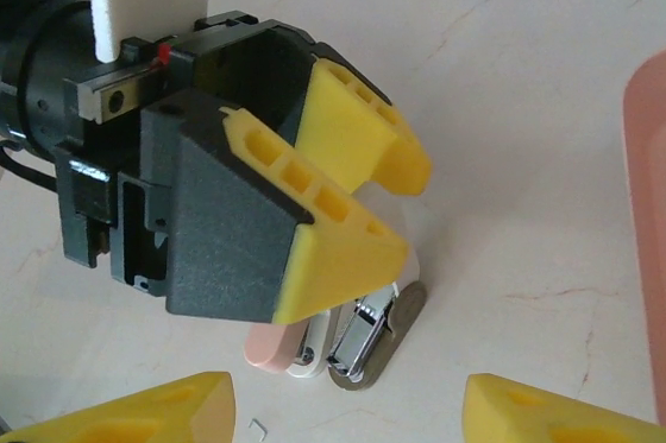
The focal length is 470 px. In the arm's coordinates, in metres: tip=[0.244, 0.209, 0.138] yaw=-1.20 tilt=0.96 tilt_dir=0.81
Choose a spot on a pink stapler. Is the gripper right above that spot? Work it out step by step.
Pink stapler: pixel (276, 348)
Going straight down, the gripper lands at: (506, 402)
Offset right in the image ~ -0.094 m
Offset up in the image ~ 0.024 m
Image right, in the arm's axes = (cos(yaw), sin(yaw)) = (cos(-1.20), sin(-1.20)) = (0.362, -0.932)
Image up, in the arm's axes = (-sin(yaw), cos(yaw)) = (0.932, 0.362)
Move = offset right * image right + offset up * image up = -0.094 * (0.362, -0.932) + 0.024 * (0.932, 0.362) = (-0.012, 0.096) m
New position = tip + move = (0.244, 0.209) + (-0.012, 0.096) = (0.232, 0.305) m
Distance to move = sqrt((-0.012)**2 + 0.096**2) = 0.097 m
Lined up (within 0.02 m)? 0.097 >= 0.02, so no
